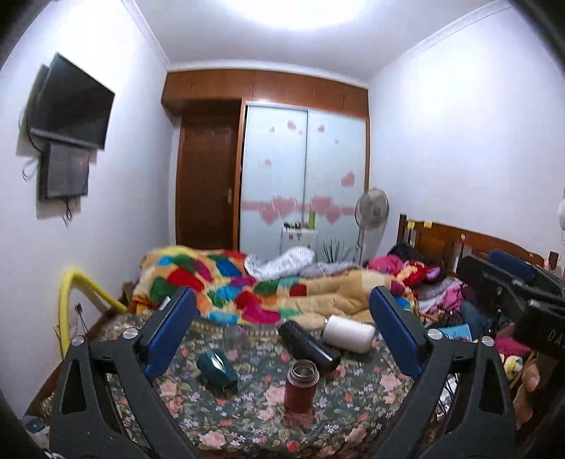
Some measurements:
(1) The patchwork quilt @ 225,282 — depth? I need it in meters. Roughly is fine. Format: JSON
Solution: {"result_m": 1.09}
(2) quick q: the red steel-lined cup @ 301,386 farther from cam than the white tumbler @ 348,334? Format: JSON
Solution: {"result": false}
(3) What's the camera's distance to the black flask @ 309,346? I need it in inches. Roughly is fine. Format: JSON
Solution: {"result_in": 18}
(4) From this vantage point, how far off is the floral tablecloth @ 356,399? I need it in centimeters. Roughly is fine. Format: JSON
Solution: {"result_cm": 34}
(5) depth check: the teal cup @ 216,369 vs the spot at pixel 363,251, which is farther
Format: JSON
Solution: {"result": "spot at pixel 363,251"}
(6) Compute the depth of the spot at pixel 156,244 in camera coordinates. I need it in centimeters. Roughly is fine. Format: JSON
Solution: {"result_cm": 235}
